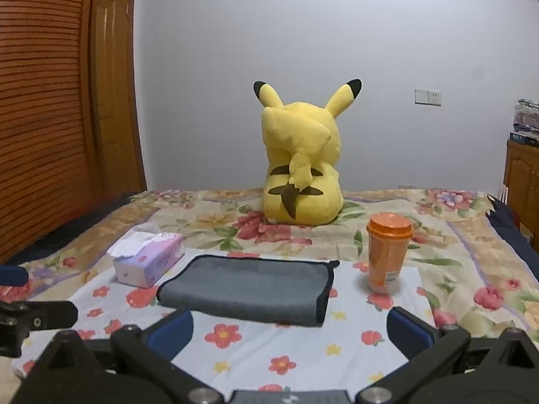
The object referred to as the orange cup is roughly 14.4 cm long.
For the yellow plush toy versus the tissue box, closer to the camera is the tissue box.
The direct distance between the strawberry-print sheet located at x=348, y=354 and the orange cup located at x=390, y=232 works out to 20.3 cm.
